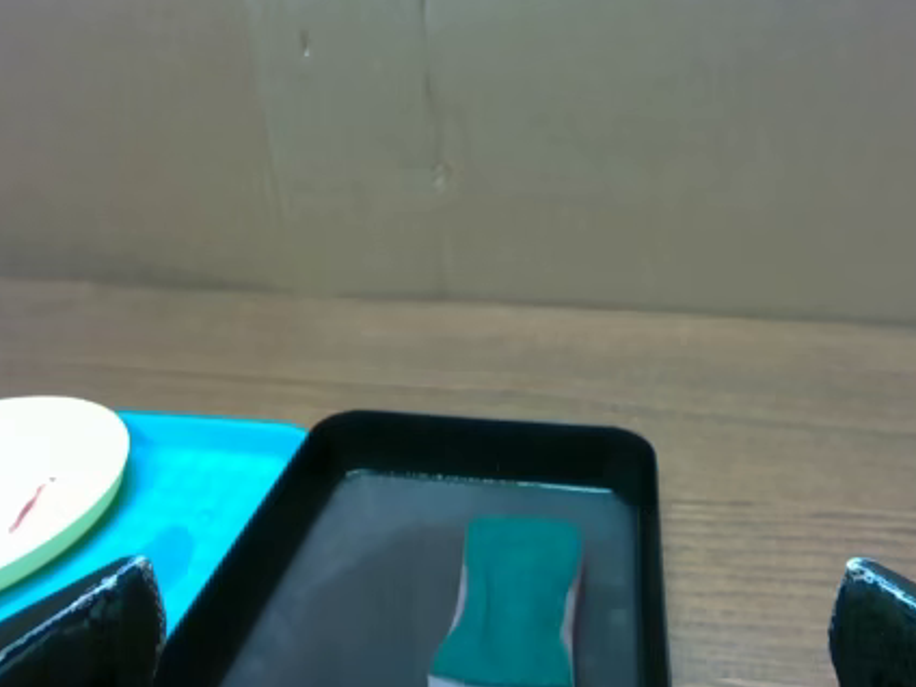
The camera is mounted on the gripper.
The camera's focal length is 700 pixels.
wrist-cam TCP alignment to the tray at (x=305, y=642) (meters; count left and down as positive)	(+0.08, +0.18)
the sponge separation from fingertips (meters)	0.19
TCP to the tray at (x=305, y=642) along tool axis (meters)	0.15
